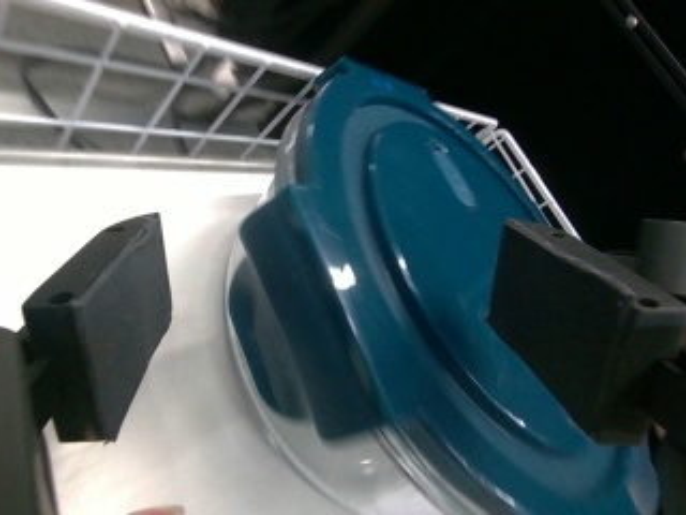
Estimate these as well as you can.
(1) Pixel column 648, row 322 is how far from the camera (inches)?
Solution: 3.0 inches
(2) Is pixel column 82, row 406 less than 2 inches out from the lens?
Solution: no
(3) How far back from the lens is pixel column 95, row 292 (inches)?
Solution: 2.8 inches
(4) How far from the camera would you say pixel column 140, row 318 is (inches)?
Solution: 3.5 inches
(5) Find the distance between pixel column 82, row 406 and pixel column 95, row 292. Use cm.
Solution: 1.9 centimeters
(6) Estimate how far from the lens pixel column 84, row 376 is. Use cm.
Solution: 7.0 centimeters
